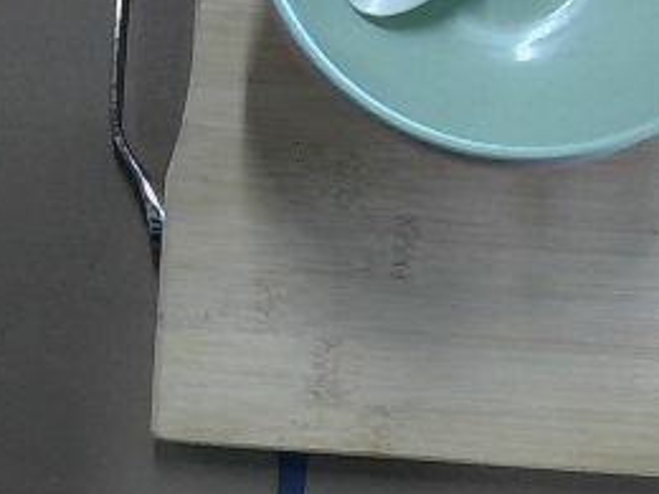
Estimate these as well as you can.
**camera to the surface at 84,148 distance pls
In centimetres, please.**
35.6

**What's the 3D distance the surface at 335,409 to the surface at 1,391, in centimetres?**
10.2

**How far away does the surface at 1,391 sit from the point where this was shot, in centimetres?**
35.2

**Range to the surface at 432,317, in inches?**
13.7

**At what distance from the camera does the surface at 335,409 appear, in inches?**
13.6

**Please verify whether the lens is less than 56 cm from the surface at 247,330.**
yes

